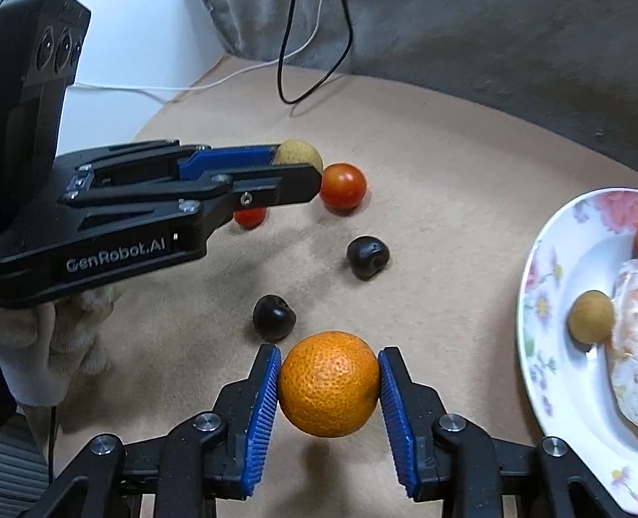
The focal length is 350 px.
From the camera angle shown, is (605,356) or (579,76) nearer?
(605,356)

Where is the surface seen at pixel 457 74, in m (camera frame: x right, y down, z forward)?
(0.116, -0.157, 0.252)

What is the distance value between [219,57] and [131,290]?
370 mm

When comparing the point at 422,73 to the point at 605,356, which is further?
the point at 422,73

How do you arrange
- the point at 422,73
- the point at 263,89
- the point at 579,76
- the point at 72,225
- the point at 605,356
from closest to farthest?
the point at 72,225, the point at 605,356, the point at 579,76, the point at 422,73, the point at 263,89

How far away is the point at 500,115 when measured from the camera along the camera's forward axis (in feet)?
0.80

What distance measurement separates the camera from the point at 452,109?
0.26 meters

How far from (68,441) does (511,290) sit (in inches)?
12.28

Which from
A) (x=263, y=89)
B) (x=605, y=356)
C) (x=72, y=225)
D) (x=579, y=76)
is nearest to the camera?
(x=72, y=225)

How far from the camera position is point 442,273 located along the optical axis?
0.618ft

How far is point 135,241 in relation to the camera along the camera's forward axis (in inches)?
3.60

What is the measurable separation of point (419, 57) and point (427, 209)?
0.509 ft

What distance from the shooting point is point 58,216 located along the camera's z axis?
0.302 feet

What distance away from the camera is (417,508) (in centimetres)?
12.4

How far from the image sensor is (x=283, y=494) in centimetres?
14.1

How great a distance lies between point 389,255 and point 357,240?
0.02 meters

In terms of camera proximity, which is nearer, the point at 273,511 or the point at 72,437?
the point at 273,511

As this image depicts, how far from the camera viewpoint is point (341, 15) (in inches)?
11.00

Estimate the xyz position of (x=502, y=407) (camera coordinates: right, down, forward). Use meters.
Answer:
(0.087, 0.070, 0.140)

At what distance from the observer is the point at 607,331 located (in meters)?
0.12

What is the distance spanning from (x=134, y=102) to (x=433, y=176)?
0.38m

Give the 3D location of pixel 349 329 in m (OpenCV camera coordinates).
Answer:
(0.016, 0.037, 0.185)

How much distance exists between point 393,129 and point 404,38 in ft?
0.29
